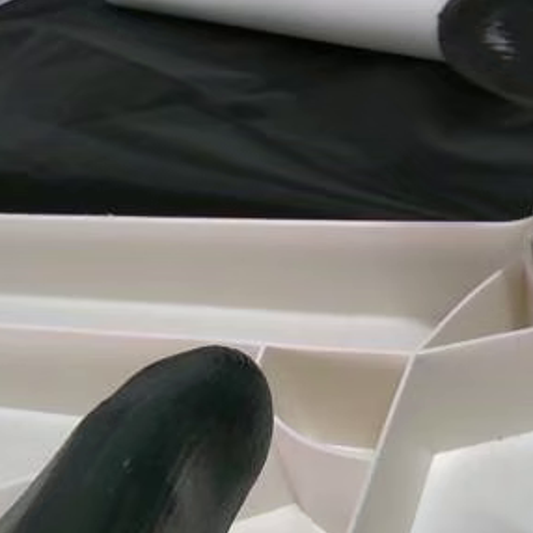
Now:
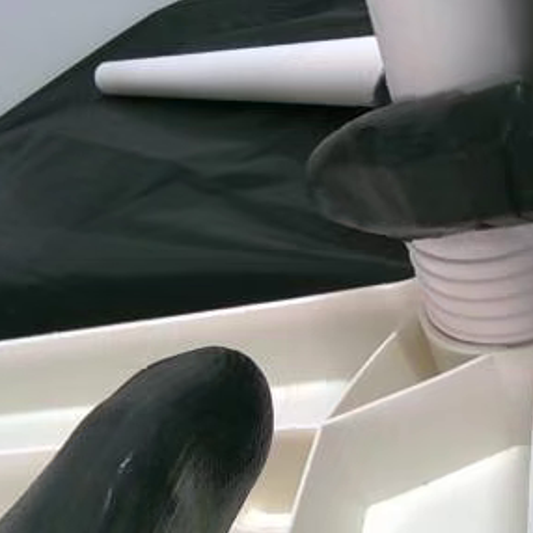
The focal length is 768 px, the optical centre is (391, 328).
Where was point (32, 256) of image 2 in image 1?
[24, 148]
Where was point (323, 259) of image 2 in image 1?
[335, 194]
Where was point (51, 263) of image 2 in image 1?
[44, 159]
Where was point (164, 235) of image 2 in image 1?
[168, 148]
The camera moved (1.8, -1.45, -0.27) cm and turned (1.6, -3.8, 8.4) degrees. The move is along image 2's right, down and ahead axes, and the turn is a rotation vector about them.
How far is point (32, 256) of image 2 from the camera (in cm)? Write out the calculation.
Match in image 1: (24, 148)
Lens distortion: small
Corrected for the turn = (24, 148) rotated by (-1.6, 3.8, -8.4) degrees = (66, 225)
Parallax in x = 66 - 32 = 34 px
Pixels from centre = 66 - 391 = -325 px
Depth = (focal length * move right - pixels from centre * move ahead) / parallax = (768 * 1.8 - (-325) * (-0.27)) / 34 = (1382.4 - 87.75) / 34 = 1294.65 / 34 = 38.1 cm
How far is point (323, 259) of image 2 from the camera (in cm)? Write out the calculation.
Match in image 1: (335, 194)
Lens distortion: small
Corrected for the turn = (335, 194) rotated by (-1.6, 3.8, -8.4) degrees = (369, 222)
Parallax in x = 369 - 323 = 46 px
Pixels from centre = 369 - 391 = -22 px
Depth = (focal length * move right - pixels from centre * move ahead) / parallax = (768 * 1.8 - (-22) * (-0.27)) / 46 = (1382.4 - 5.94) / 46 = 1376.46 / 46 = 29.9 cm
